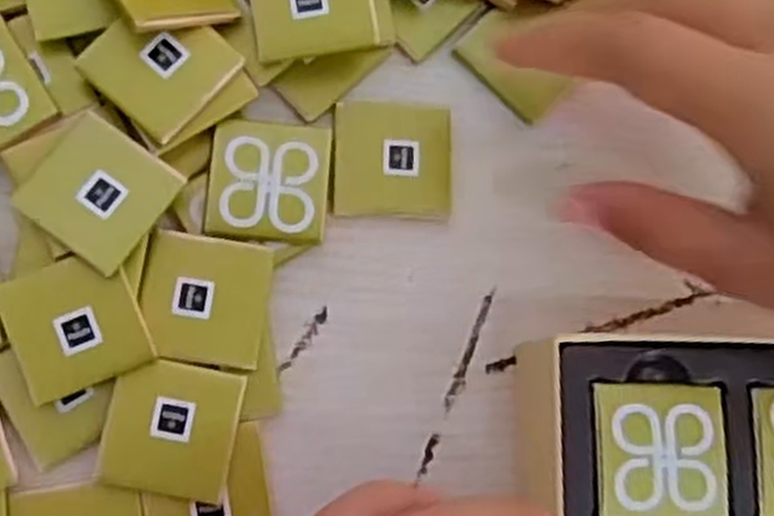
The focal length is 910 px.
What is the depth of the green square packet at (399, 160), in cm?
27.9
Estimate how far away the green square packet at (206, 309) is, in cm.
26.1
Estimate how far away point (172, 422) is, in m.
0.255
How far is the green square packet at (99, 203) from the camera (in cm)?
26.0
